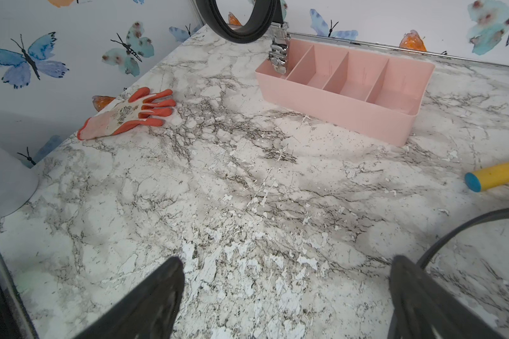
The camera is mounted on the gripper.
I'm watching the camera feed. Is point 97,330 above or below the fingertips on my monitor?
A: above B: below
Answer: B
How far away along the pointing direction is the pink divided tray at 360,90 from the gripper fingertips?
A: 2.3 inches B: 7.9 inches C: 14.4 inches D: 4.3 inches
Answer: C
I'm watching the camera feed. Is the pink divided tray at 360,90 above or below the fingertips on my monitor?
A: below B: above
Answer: B
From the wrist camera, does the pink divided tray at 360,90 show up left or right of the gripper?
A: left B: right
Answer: B
